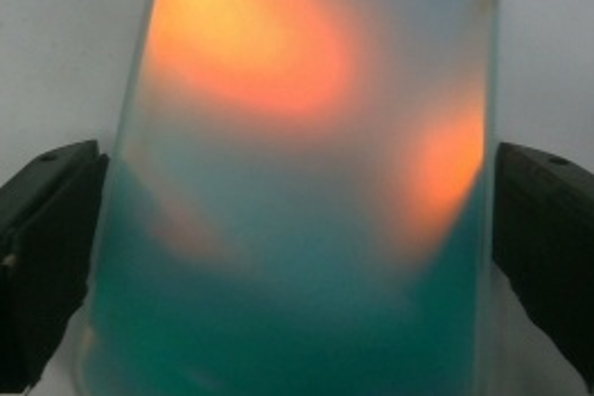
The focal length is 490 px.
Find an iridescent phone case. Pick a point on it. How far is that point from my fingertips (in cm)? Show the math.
Where the fingertips would meet: at (281, 172), depth ≈ 11.2 cm
Iridescent phone case: at (285, 297), depth ≈ 8.4 cm
Ahead = object depth - fingertip depth = 8.4 - 11.2 = -2.8 cm
Right of the fingertips ≈ -0.2 cm
Down from the fingertips ≈ 2.0 cm
Total distance = sqrt(ahead^2 + right^2 + down^2) = sqrt((-2.8)^2 + (-0.2)^2 + 2.0^2) = 3.4 cm
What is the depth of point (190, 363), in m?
0.083
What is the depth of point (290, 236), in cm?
8.6
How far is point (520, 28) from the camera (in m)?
0.112
